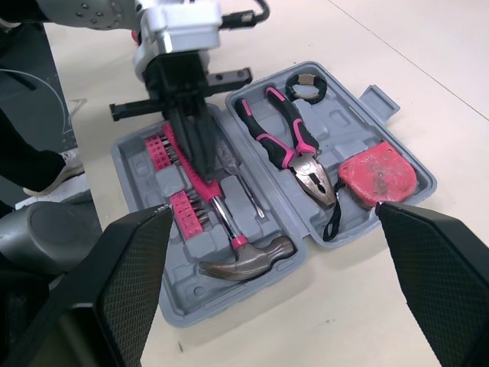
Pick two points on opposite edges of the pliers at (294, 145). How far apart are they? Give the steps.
True size ~ 4.7 cm
Endpoints: (270, 161), (311, 135)
Apparent size = sqrt((311 - 270)**2 + (161 - 135)**2) = 49 px
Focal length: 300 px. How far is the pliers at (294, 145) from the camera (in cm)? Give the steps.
Depth = focal length * true size / apparent size = 300 * 4.7 / 49 = 28.8 cm
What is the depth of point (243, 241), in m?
0.241
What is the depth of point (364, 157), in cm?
26.8
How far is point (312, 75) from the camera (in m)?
0.335
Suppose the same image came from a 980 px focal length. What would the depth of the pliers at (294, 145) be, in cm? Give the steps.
Depth = focal length * true size / apparent size = 980 * 4.7 / 49 = 94.0 cm
